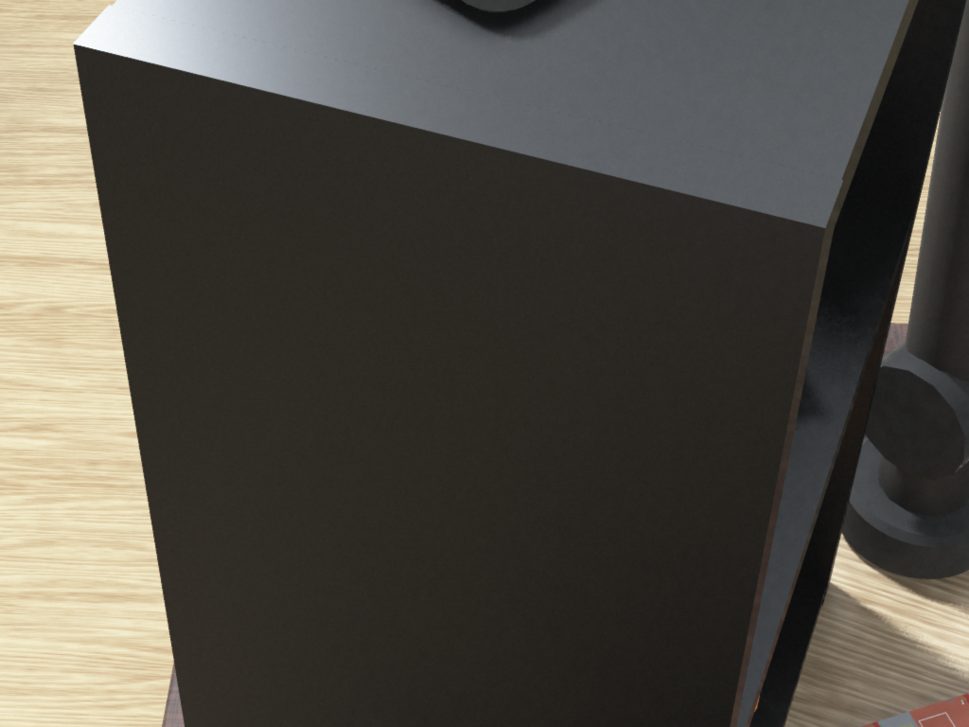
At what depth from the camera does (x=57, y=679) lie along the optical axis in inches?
79.31

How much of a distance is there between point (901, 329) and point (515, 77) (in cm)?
76.7

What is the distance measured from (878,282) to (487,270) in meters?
0.369

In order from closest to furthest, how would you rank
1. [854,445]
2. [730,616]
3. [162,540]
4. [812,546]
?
[730,616] → [162,540] → [854,445] → [812,546]

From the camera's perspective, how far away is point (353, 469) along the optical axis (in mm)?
521

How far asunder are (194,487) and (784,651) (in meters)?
0.489

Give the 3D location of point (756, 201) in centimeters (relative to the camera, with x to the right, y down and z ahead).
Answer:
(6.0, -3.6, 41.3)

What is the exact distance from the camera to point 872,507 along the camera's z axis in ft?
3.324

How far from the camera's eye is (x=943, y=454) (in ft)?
3.122

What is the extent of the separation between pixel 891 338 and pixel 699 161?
2.519ft

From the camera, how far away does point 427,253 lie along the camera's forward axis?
0.455 m

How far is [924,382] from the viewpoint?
3.068ft

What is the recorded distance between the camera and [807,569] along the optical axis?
99.4 cm

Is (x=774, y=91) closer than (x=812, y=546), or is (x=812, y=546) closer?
(x=774, y=91)

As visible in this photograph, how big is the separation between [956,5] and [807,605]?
1.196ft

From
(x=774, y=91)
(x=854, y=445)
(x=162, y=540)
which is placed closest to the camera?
(x=774, y=91)

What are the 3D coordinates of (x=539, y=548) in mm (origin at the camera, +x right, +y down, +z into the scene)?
(15, 51, 515)

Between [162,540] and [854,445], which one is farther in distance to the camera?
[854,445]

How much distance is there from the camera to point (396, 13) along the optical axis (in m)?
0.463

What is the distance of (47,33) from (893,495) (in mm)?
2136

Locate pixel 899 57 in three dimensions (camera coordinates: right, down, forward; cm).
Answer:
(17.0, -12.5, 76.6)

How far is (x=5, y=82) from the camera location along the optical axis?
277.6 centimetres
